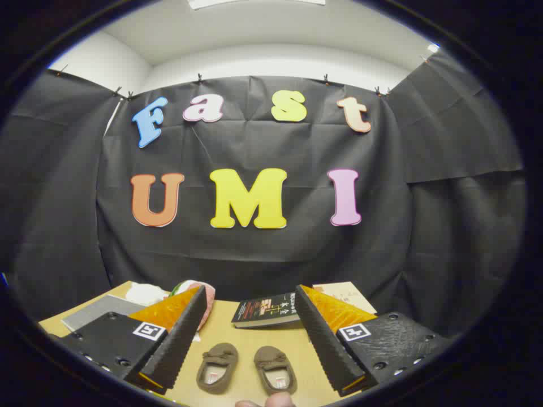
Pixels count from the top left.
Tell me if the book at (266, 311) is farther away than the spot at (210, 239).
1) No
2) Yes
1
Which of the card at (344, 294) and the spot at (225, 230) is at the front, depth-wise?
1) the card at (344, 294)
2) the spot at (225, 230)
1
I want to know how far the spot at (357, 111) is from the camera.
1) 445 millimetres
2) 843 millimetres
2
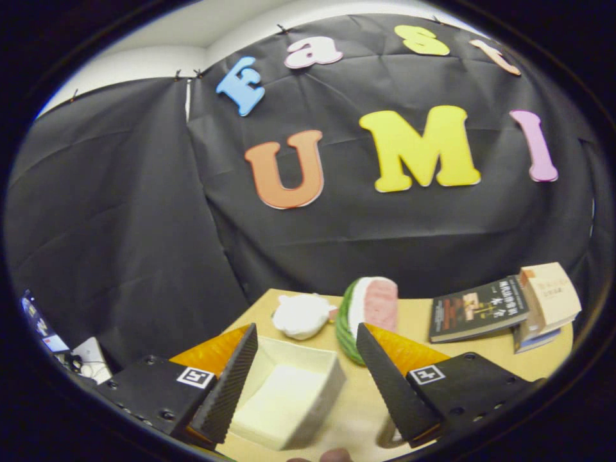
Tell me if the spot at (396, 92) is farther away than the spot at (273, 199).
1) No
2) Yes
1
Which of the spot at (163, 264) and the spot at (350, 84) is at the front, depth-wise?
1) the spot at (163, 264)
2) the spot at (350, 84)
2
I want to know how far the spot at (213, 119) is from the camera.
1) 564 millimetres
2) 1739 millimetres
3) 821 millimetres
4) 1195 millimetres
3
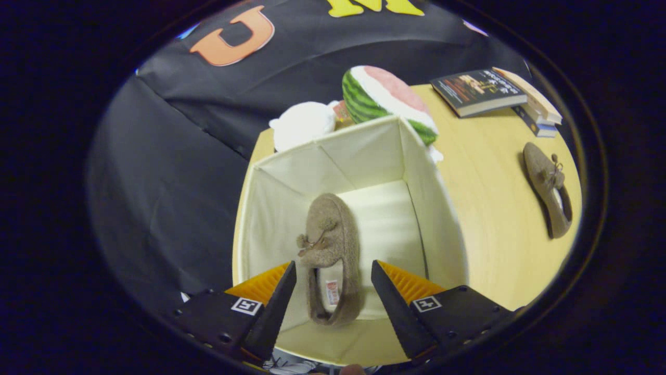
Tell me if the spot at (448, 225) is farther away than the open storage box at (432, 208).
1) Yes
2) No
2
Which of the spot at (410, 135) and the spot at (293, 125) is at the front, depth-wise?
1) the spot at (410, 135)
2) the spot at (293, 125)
1
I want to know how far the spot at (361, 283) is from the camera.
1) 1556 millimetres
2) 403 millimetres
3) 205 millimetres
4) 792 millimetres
3
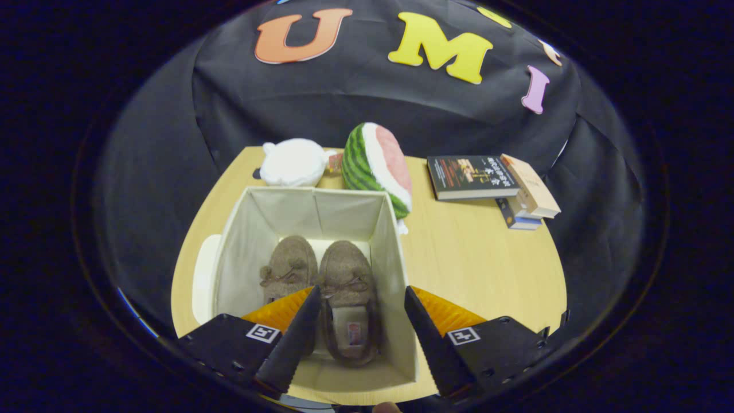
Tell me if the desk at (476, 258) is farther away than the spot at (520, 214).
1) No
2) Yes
1
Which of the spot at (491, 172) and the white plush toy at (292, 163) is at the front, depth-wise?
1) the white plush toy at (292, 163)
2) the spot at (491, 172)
1
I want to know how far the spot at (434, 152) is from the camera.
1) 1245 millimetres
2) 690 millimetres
2
